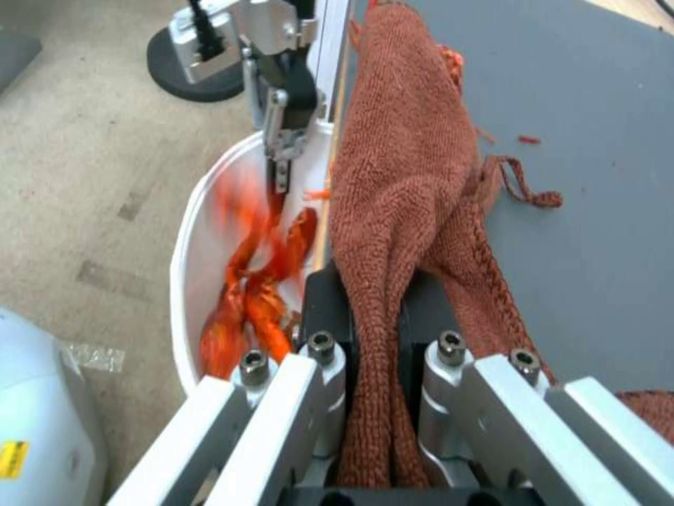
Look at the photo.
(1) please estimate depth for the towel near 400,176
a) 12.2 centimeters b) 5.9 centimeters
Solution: a
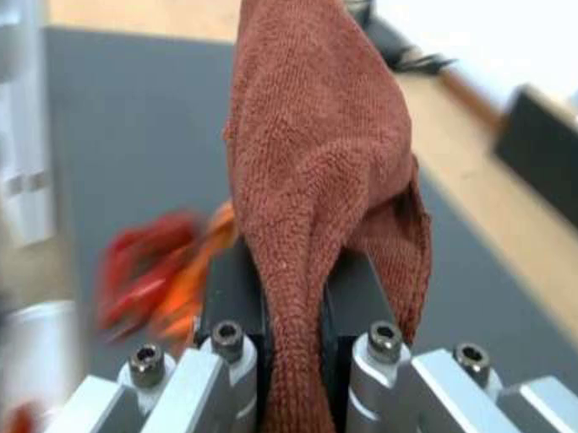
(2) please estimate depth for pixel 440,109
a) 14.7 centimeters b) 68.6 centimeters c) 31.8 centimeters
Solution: b
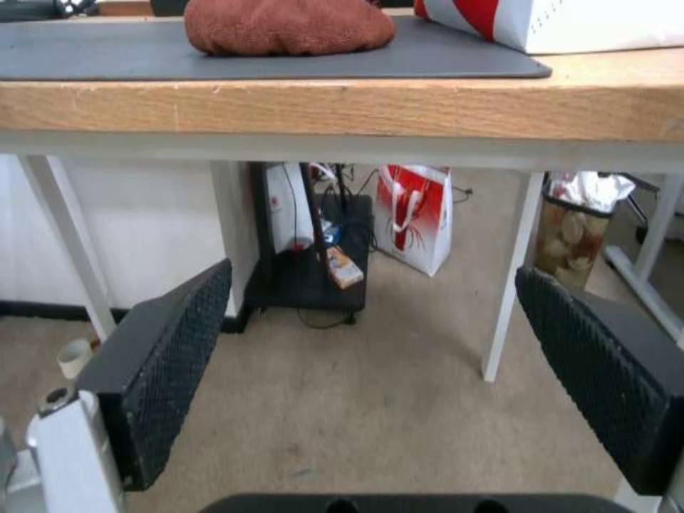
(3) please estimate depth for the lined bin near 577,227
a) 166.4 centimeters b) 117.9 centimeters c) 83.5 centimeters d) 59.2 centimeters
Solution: b
